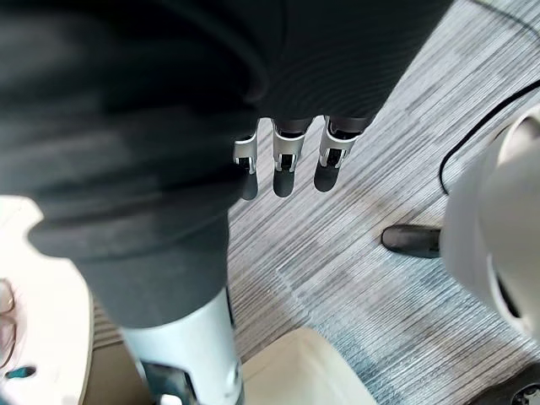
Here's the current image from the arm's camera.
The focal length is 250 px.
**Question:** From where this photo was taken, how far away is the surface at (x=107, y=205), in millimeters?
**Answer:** Estimated at 49 millimeters.

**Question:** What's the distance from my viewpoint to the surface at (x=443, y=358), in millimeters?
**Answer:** It's about 476 millimeters away.

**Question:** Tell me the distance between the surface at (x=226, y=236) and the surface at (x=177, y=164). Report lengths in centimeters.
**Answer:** About 2.7 centimeters apart.

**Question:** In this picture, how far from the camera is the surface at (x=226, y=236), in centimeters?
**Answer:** Close to 7.1 centimeters.

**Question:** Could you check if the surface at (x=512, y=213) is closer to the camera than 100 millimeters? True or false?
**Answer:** false

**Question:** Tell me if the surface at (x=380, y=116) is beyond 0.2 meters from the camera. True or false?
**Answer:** true

